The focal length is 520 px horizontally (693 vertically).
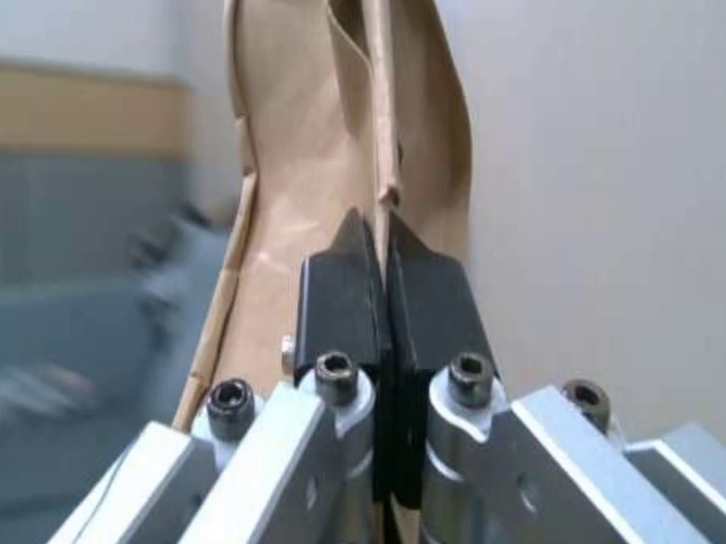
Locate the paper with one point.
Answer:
(328, 102)

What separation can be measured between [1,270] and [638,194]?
1756mm

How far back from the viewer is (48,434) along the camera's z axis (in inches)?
51.43

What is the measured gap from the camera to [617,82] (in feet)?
2.517

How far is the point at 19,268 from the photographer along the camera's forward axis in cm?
161.6

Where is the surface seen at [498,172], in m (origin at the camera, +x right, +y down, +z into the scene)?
(0.241, -0.135, 0.951)

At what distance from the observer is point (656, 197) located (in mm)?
748

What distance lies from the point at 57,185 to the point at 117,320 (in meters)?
0.412

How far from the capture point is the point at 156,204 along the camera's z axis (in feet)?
6.135

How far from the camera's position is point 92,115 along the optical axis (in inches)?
68.19

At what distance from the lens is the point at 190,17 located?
187.2cm

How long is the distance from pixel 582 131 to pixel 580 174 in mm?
49

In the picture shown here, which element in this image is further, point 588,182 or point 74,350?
point 74,350

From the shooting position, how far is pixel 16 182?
1606 millimetres

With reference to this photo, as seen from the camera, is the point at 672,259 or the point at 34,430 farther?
the point at 34,430

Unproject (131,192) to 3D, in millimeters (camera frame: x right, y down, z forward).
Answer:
(-837, -215, 1820)

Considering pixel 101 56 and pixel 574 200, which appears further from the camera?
pixel 101 56

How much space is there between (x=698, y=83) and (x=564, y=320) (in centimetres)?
32.5
